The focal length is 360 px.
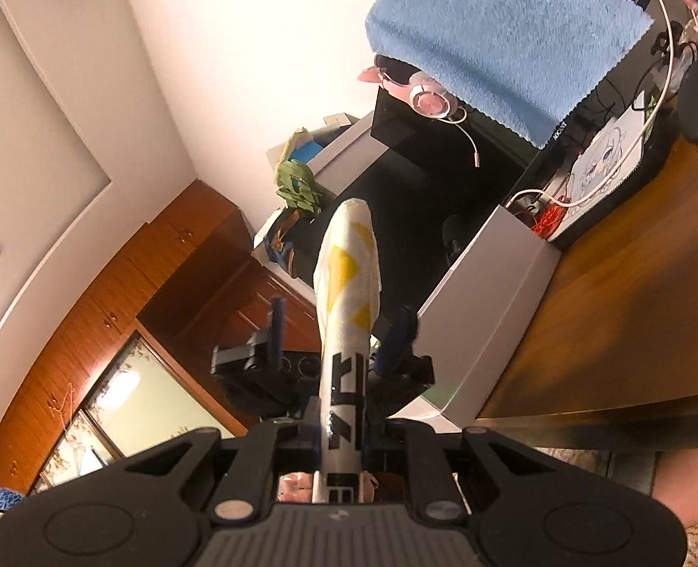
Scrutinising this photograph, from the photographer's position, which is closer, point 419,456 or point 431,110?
point 419,456

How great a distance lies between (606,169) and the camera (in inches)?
12.69

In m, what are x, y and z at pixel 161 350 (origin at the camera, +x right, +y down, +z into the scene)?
(-1.160, 0.389, 1.958)

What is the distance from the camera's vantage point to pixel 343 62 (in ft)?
2.736

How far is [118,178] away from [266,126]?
1130 millimetres

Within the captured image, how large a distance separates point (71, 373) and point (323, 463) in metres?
2.655

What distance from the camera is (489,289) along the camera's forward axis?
1.325ft

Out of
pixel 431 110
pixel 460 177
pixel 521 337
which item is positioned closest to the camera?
pixel 521 337

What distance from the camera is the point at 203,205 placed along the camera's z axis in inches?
89.50

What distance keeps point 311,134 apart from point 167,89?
1224 millimetres

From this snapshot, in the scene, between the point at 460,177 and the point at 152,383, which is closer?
the point at 460,177

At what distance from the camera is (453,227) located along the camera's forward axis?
705 mm

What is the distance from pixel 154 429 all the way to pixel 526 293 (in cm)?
241.7

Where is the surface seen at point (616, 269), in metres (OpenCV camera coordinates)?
(0.236, -0.020, 0.250)

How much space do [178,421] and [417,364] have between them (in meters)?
2.334

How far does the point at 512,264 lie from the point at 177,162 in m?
2.262

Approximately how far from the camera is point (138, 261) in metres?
2.114

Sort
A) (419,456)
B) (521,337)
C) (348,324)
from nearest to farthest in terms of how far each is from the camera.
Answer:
(419,456)
(348,324)
(521,337)

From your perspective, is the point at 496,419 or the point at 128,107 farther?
the point at 128,107

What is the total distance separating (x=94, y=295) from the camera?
2028 mm

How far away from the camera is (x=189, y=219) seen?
223.2 cm

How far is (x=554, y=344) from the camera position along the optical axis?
0.938ft

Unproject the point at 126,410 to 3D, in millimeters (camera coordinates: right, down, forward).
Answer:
(-1561, 843, 2014)
